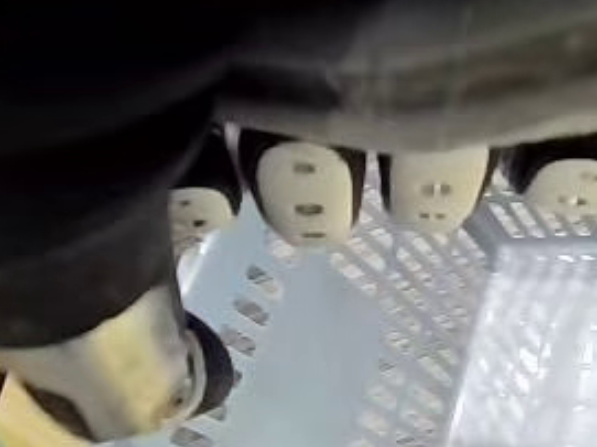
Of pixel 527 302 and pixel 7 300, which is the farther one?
pixel 527 302

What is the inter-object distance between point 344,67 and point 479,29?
0.044 ft

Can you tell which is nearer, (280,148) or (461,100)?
(461,100)

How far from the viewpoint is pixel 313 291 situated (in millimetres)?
276

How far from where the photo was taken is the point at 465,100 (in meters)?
0.062

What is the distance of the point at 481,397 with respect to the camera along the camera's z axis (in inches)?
13.85

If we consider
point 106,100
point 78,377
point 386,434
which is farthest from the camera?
point 386,434

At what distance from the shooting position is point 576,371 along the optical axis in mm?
331

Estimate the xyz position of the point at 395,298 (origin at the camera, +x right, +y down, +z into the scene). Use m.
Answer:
(0.047, 0.037, 0.323)

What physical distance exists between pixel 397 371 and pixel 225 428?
0.115 metres

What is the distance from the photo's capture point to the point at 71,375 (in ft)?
0.278

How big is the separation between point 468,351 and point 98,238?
326mm

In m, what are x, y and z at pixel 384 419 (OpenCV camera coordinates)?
(0.041, 0.093, 0.312)

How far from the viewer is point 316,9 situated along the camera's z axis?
0.220 ft

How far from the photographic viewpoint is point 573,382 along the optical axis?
329mm

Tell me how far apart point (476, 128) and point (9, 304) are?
5.1cm

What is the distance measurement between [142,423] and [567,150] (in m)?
0.076

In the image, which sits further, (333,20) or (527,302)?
(527,302)

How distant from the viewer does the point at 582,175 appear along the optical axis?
0.322 feet

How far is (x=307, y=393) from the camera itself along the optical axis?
0.891ft

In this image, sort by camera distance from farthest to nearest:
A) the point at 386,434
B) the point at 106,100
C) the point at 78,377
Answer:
the point at 386,434
the point at 78,377
the point at 106,100

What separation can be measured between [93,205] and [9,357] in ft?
0.092

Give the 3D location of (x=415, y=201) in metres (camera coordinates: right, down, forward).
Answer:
(0.019, -0.003, 0.106)
